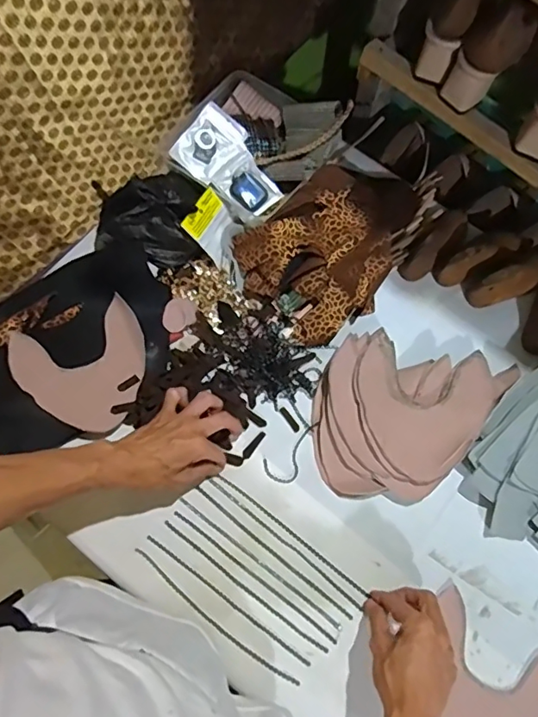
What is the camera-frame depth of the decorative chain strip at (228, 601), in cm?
61.1
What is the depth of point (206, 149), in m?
0.736
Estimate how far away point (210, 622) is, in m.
0.595
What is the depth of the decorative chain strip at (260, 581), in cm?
61.7
